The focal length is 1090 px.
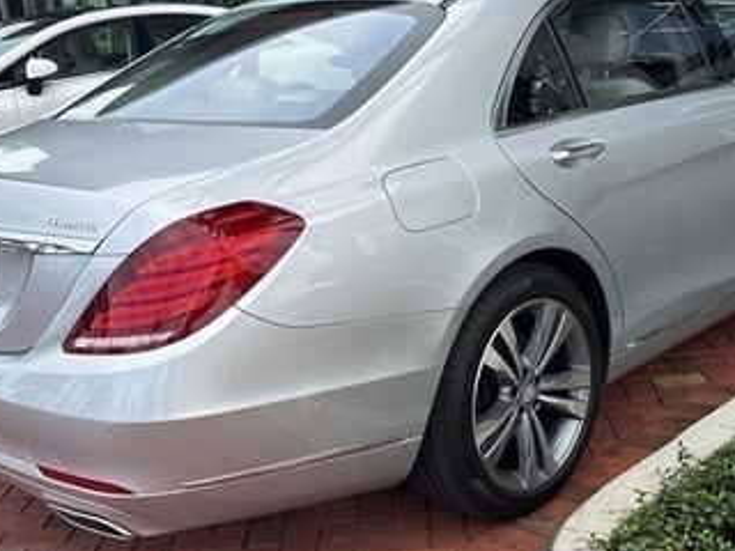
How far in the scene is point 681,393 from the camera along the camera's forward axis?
3.88 m

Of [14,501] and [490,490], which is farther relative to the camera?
[14,501]

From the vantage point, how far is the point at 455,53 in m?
2.99

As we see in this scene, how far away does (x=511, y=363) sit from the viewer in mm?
2924

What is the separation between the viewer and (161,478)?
238 centimetres

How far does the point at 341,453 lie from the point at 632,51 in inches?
70.6

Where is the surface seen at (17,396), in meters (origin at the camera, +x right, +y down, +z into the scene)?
(-0.79, 0.27, 2.50)

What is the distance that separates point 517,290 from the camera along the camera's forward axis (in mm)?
2865

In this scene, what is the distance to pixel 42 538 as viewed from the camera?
10.8ft

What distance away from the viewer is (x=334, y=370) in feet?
8.18

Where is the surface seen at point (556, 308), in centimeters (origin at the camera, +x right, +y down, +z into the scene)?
(53, 9, 302)

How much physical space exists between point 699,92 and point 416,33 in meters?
1.16

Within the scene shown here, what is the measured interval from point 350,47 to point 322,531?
4.62 feet

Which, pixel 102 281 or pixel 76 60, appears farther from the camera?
pixel 76 60

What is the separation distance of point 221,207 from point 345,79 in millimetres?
746

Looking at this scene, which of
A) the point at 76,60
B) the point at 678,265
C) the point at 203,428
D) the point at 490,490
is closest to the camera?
the point at 203,428

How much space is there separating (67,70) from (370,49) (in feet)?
17.7

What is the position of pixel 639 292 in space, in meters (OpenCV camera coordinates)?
(0.84, 0.05, 3.33)

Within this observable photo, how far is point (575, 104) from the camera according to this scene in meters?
3.26

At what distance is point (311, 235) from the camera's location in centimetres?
247

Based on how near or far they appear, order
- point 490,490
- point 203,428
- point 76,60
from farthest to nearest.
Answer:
point 76,60 → point 490,490 → point 203,428

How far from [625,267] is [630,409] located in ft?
2.39

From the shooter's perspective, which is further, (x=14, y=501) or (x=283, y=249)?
(x=14, y=501)
